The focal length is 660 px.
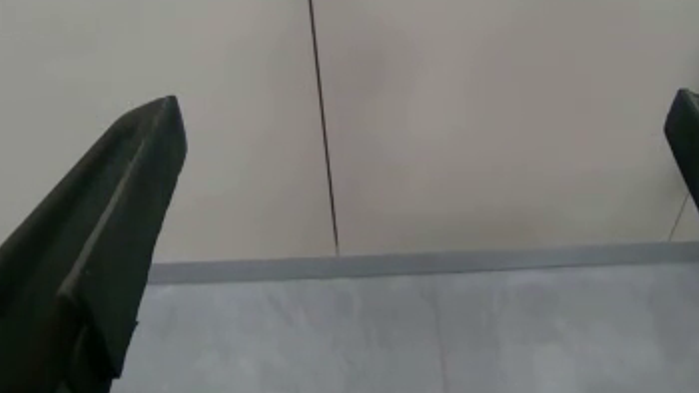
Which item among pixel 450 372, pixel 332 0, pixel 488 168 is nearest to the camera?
pixel 332 0

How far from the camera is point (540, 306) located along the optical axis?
32.28 inches

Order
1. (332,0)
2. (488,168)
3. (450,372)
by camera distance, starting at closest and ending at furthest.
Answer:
(332,0) → (488,168) → (450,372)

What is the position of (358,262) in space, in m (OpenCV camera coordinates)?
(0.012, 0.084, 0.851)

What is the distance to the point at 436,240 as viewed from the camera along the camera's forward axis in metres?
0.74

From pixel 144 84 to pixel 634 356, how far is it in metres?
0.62

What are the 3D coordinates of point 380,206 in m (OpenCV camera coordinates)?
(0.033, 0.010, 0.701)

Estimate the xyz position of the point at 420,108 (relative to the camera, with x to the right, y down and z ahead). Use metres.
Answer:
(0.067, -0.084, 0.606)

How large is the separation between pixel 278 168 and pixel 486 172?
0.699ft

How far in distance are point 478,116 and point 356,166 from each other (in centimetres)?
13.3

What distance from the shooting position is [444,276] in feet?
2.82

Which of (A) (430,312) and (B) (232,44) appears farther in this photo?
(A) (430,312)

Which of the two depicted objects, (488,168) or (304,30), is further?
(488,168)

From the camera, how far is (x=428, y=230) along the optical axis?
0.73 metres

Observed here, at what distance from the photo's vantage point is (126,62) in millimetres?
565

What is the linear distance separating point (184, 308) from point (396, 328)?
0.27m

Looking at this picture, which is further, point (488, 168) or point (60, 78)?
point (488, 168)

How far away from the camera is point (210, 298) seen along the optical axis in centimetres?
85.1

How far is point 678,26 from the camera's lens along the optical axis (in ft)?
1.78

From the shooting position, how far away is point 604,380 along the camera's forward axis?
2.461 feet

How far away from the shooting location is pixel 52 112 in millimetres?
605

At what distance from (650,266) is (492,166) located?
1.116 feet

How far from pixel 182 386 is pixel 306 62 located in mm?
424
